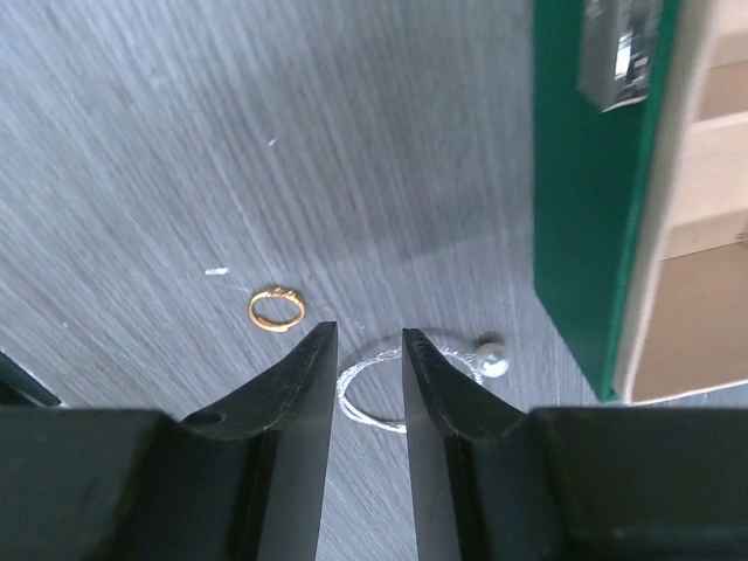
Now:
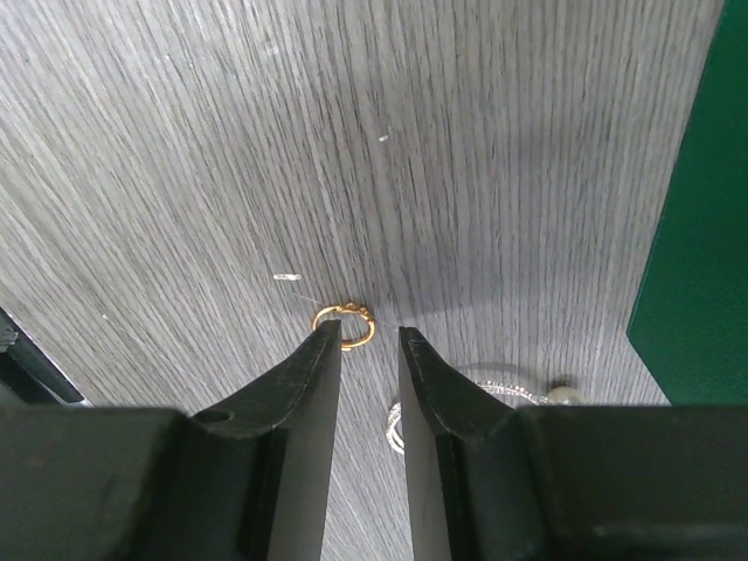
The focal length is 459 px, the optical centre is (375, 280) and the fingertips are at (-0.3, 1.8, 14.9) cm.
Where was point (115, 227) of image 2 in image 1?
[58, 245]
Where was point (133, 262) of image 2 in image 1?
[81, 273]
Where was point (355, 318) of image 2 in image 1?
[285, 301]
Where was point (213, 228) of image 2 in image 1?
[143, 236]
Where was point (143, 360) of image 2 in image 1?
[107, 361]
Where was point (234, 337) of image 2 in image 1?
[183, 330]
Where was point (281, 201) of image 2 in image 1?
[196, 206]
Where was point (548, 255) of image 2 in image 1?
[444, 226]
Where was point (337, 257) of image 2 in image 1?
[257, 249]
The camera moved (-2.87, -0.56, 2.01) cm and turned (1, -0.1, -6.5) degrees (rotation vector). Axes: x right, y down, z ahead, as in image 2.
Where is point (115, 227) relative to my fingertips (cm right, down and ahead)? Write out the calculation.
Match in image 1: (58, 245)
Lens distortion: small
With the camera's turn undone = (58, 245) rotated by (-1, 0.1, 6.5) degrees = (65, 218)
Disparity in x = 65 - 115 = -50 px
Pixels from centre = 65 - 375 = -310 px
Depth = (focal length · move right - pixels from centre · move ahead) / disparity = (459 · (-2.87) - (-310) · 2.01) / (-50) = (-1317.33 - (-623.1)) / (-50) = -694.23 / (-50) = 13.9 cm
Right of the camera = (x - centre x) · depth / focal length = (115 - 375) · 13.9 / 459 = -7.9 cm
Down from the camera = (y - centre y) · depth / focal length = (227 - 280) · 13.9 / 459 = -1.6 cm
Offset = (right, down, depth) - fingertips = (-7.9, -1.6, 13.9) - (-0.3, 1.8, 14.9) = (-7.6, -3.4, -1.0) cm
Between the fingers? no
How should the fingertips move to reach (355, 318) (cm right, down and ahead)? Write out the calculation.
Match in image 1: (285, 301)
Lens distortion: small
With the camera's turn undone = (285, 301) rotated by (-1, 0.1, 6.5) degrees = (284, 299)
Disparity in x = 284 - 355 = -71 px
Pixels from centre = 284 - 375 = -91 px
Depth = (focal length · move right - pixels from centre · move ahead) / disparity = (459 · (-2.87) - (-91) · 2.01) / (-71) = (-1317.33 - (-182.91)) / (-71) = -1134.42 / (-71) = 16.0 cm
Right of the camera = (x - centre x) · depth / focal length = (355 - 375) · 16.0 / 459 = -0.7 cm
Down from the camera = (y - centre y) · depth / focal length = (318 - 280) · 16.0 / 459 = 1.3 cm
Offset = (right, down, depth) - fingertips = (-0.7, 1.3, 16.0) - (-0.3, 1.8, 14.9) = (-0.4, -0.5, 1.1) cm
Between the fingers? maybe
